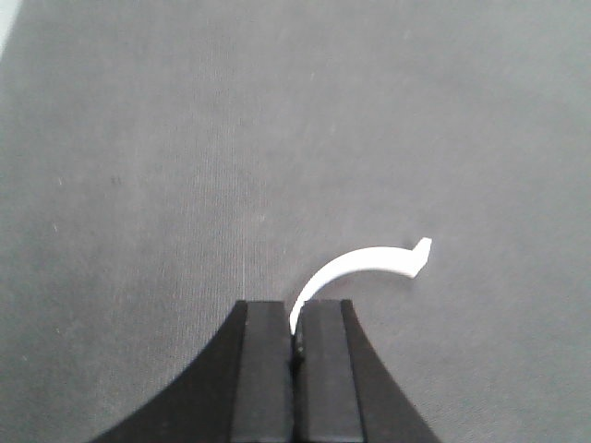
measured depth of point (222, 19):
0.51 metres
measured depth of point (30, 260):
0.35 metres
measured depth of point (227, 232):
0.38 metres
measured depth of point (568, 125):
0.51 metres
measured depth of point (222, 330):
0.10 metres
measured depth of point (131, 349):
0.33 metres
